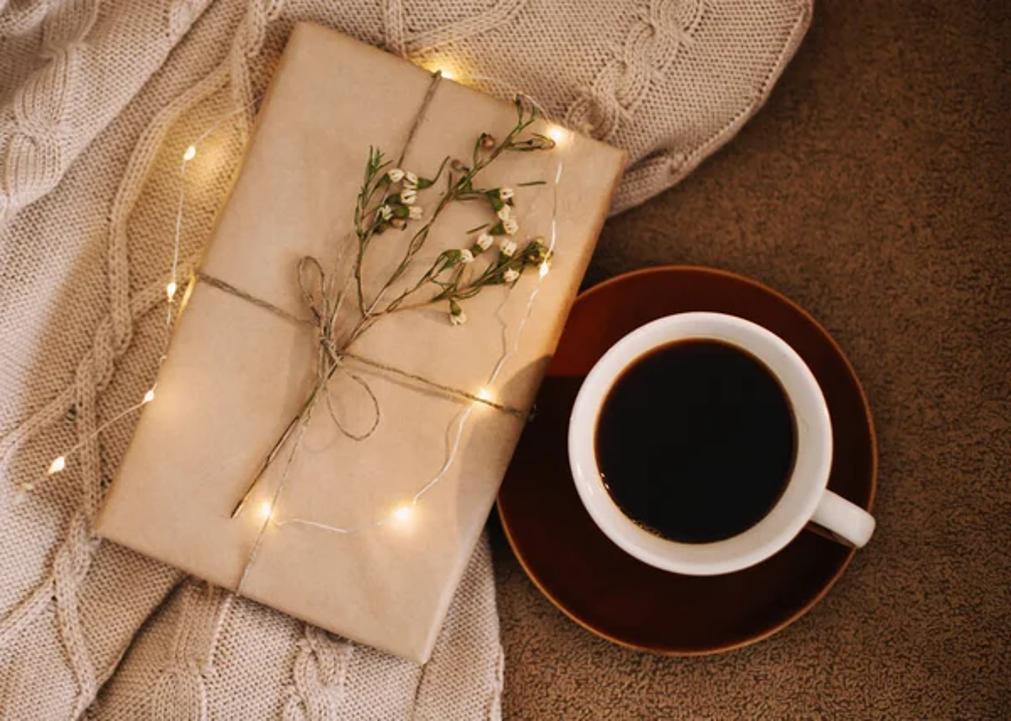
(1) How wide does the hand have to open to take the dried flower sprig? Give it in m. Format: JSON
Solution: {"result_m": 0.071}
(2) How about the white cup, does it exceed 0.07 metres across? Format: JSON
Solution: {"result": true}
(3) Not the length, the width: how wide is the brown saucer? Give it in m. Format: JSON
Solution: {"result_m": 0.158}
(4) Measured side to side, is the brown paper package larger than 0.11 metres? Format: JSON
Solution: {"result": true}
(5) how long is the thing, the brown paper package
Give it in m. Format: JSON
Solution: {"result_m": 0.216}
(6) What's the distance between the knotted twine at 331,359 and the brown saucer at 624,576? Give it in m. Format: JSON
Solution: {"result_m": 0.152}
